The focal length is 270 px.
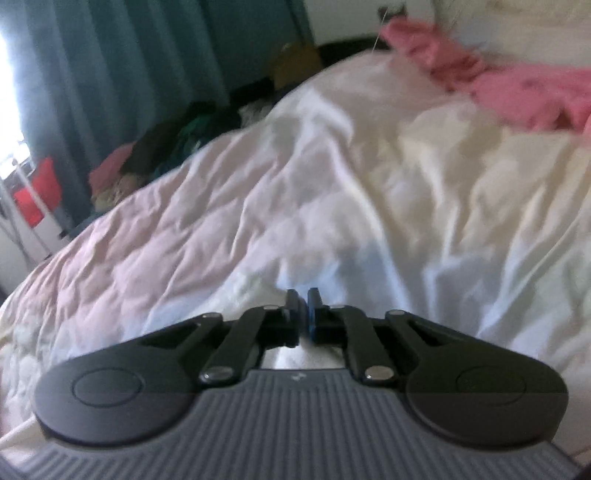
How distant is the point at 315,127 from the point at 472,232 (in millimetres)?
278

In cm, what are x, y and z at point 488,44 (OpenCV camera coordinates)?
(49.8, -49.3, 47.4)

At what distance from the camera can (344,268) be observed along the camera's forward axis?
0.215 m

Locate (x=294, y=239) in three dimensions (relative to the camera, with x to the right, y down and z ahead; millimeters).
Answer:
(-6, 8, 259)

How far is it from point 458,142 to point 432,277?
204mm

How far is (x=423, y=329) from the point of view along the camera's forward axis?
0.252 feet

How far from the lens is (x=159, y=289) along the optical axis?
25.9 cm

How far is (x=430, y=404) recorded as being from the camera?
4.3cm

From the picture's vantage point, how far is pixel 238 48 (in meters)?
1.273

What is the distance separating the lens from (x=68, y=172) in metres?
0.985

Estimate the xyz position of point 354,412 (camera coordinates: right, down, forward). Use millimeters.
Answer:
(10, 35, 44)

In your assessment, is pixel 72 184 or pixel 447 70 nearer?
pixel 447 70

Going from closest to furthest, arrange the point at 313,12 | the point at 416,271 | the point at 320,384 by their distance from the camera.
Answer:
the point at 320,384, the point at 416,271, the point at 313,12

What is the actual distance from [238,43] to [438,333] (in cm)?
165.0

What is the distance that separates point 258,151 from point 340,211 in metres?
0.193

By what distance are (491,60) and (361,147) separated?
0.499 meters

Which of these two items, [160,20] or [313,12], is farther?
[313,12]

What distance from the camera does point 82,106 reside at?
95.3cm

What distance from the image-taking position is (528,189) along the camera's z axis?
0.215 metres

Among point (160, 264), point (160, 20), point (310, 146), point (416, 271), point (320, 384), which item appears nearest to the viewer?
point (320, 384)

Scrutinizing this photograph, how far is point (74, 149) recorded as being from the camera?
3.321 feet

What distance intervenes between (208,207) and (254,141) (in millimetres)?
140

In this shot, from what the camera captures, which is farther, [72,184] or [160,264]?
[72,184]
